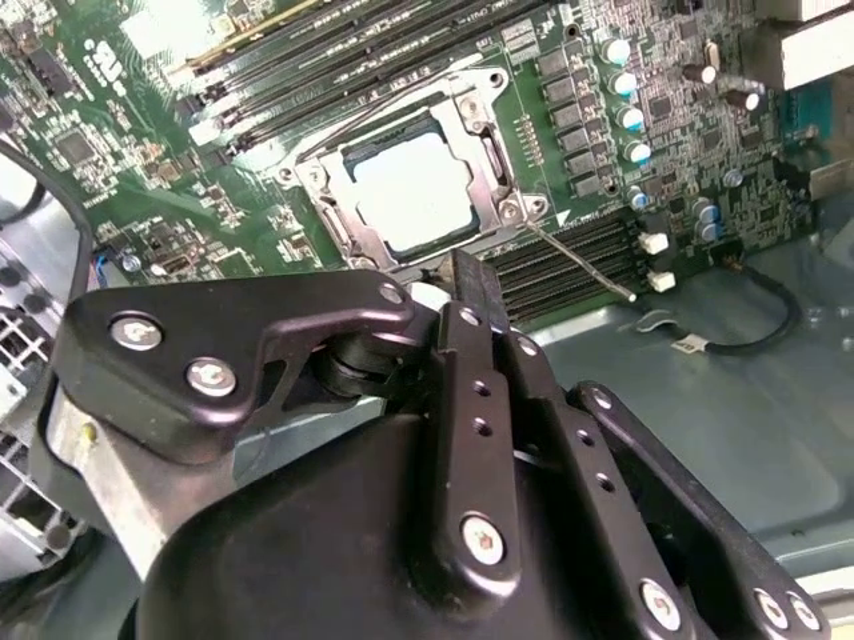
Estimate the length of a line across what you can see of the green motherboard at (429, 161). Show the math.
True size ≈ 31.1 cm
Endpoints: (36, 161), (773, 161)
Apparent size = 773 − 36 = 737 px
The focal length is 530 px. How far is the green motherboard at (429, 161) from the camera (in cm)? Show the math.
Depth = focal length × true size / apparent size = 530 × 31.1 / 737 = 22.4 cm
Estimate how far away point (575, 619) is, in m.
0.066
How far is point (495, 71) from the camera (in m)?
0.202
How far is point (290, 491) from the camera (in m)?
0.065
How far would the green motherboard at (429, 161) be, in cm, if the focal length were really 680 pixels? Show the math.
Depth = focal length × true size / apparent size = 680 × 31.1 / 737 = 28.7 cm
